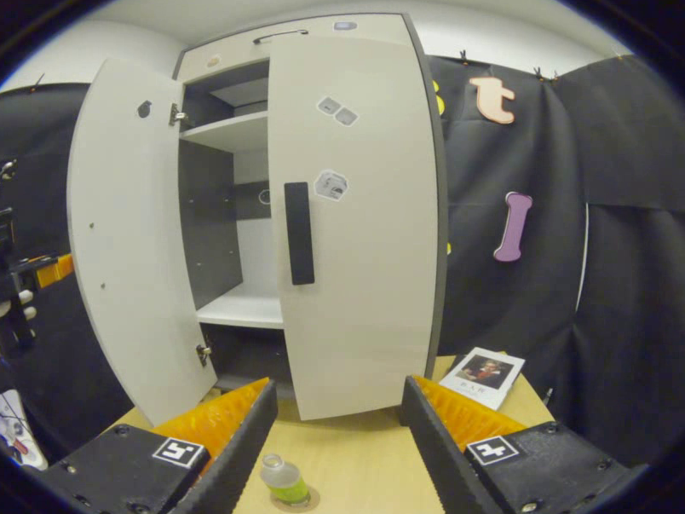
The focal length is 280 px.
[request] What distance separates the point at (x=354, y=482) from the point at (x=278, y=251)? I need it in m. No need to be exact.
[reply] 0.56 meters
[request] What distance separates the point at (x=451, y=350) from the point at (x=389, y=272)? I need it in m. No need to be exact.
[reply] 0.83 meters
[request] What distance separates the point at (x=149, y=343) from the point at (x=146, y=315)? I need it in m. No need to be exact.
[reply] 0.05 meters
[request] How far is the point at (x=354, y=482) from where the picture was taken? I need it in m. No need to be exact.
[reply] 0.39 meters
